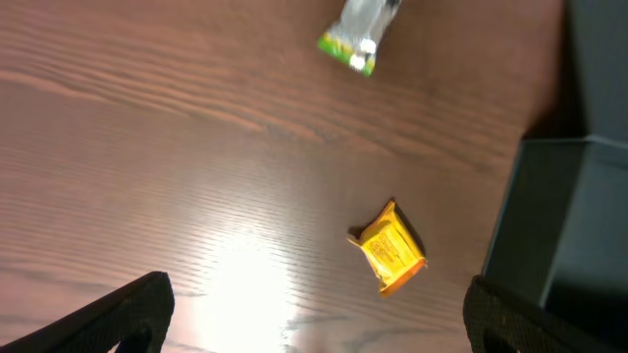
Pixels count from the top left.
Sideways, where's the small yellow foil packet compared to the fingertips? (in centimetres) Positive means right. 6.9
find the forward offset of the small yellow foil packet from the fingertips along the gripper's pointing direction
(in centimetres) 18.1
